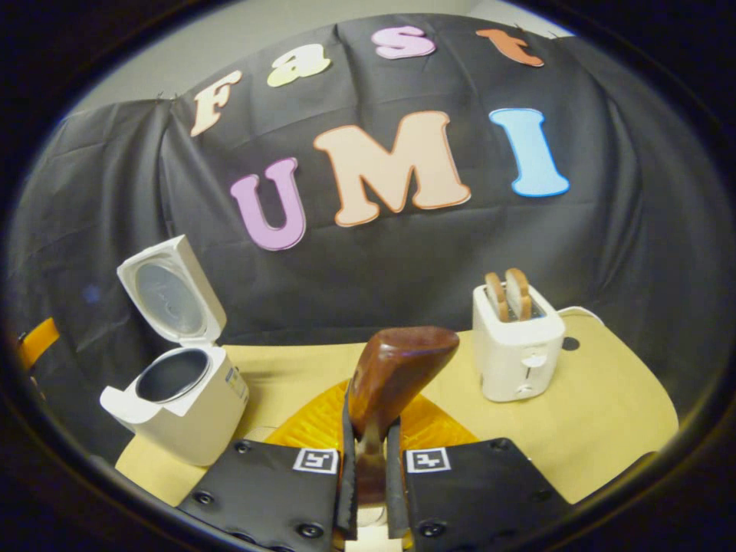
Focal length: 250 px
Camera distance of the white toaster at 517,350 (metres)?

Its depth is about 0.297 m.

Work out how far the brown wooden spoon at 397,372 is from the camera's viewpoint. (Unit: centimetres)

I'd estimate 7.2 cm.

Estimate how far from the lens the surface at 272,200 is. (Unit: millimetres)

Depth: 677 mm.

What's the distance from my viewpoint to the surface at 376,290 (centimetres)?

71.7 cm from the camera.

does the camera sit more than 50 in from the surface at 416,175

No

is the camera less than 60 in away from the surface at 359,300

Yes

